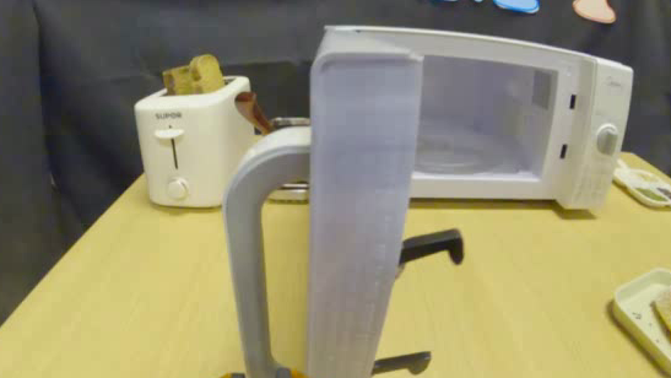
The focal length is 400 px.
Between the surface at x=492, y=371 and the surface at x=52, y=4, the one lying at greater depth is the surface at x=52, y=4.
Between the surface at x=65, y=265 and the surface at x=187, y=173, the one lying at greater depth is the surface at x=187, y=173.
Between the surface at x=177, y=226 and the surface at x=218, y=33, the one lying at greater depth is the surface at x=218, y=33.
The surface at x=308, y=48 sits 0.896 m from the camera.
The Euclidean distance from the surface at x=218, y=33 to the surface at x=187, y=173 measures 0.500 m.
